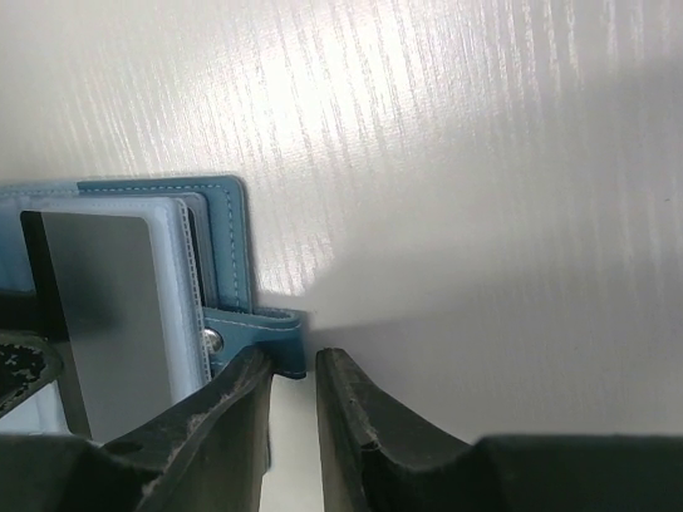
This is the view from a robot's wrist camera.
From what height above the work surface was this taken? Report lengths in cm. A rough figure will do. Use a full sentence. The camera is 13 centimeters above the work surface.
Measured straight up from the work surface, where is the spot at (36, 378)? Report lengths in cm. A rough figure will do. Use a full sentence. Measured up from the work surface, the spot at (36, 378) is at 3 centimeters.
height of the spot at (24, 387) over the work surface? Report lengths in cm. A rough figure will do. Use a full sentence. The spot at (24, 387) is 3 centimeters above the work surface.
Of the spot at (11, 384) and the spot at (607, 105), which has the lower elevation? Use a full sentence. The one that's lower is the spot at (607, 105).
